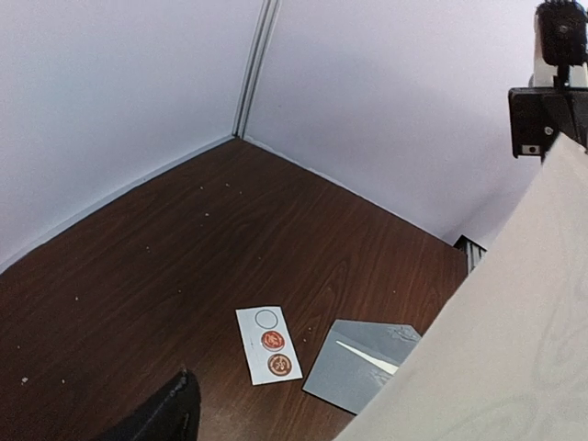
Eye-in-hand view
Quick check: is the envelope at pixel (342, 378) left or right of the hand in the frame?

right

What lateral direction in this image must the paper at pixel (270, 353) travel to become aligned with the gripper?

right

